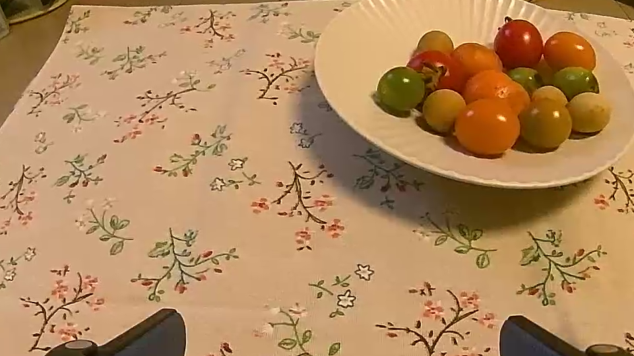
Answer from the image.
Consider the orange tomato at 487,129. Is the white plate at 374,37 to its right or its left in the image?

Left

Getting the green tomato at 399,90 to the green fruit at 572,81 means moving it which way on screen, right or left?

Right

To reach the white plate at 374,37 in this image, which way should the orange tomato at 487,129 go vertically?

Up

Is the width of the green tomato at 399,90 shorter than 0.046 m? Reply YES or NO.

YES

